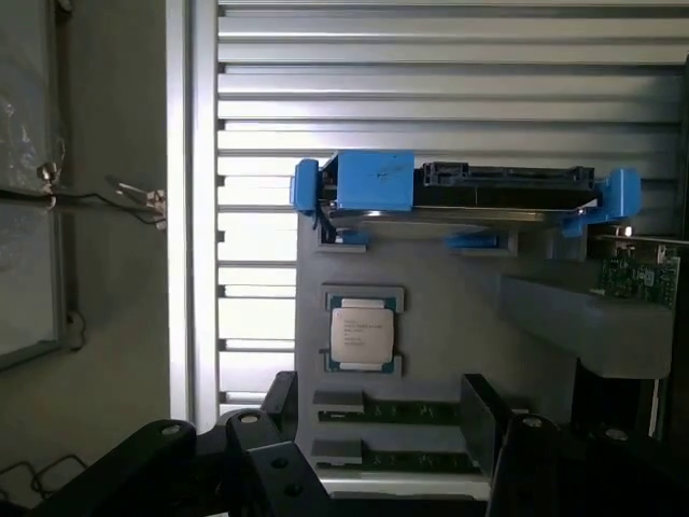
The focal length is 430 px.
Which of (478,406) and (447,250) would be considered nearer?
(478,406)

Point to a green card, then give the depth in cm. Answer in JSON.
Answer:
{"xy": [634, 276], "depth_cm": 24.3}

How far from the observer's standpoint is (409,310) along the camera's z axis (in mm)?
298

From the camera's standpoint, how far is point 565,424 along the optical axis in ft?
0.98

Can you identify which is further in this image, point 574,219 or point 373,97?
point 373,97

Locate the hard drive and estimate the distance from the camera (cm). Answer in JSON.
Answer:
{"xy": [473, 185], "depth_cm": 14.8}

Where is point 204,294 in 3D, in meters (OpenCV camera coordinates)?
(-0.102, 0.023, 0.311)

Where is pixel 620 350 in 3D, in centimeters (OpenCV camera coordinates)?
(10.7, 3.4, 16.2)

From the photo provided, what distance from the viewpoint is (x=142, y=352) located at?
3.764 feet

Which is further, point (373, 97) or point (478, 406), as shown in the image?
point (373, 97)

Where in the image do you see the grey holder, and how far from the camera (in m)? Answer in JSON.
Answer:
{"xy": [452, 312], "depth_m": 0.298}

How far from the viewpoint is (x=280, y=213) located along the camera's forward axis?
30.6cm

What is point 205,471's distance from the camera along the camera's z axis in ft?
0.30

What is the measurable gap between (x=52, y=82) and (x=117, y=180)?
0.26 metres

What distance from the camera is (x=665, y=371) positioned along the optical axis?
0.16m

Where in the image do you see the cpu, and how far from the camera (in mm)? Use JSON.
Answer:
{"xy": [364, 331], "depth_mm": 287}

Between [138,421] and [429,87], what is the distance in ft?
3.95

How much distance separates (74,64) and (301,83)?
44.36 inches

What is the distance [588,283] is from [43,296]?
117.8 centimetres

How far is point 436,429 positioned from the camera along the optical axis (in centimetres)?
28.0

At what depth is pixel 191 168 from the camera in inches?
12.19
